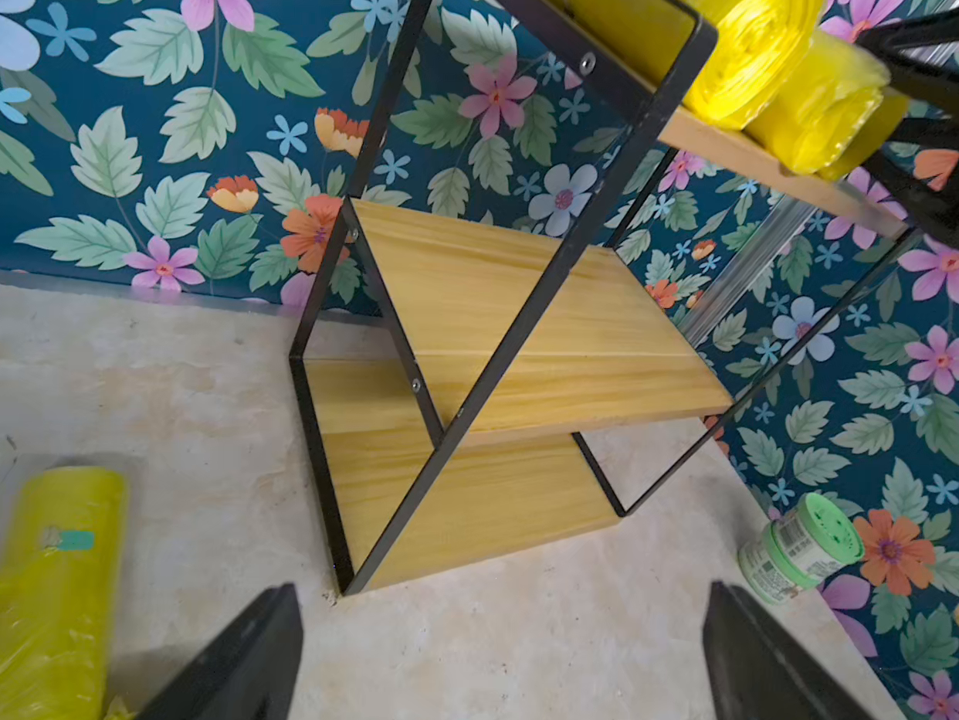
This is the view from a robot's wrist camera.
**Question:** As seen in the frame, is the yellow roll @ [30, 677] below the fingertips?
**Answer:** Yes.

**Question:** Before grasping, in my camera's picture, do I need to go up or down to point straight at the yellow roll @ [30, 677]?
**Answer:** Go down to aim at the yellow roll @ [30, 677].

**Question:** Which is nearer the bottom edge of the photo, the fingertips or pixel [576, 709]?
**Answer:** Pixel [576, 709] is closer to the bottom edge than the fingertips.

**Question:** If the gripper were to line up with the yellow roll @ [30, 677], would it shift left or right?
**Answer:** From what I can see, left.

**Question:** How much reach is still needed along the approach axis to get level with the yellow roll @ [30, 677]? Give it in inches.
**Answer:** Looks like 3.0 inches.

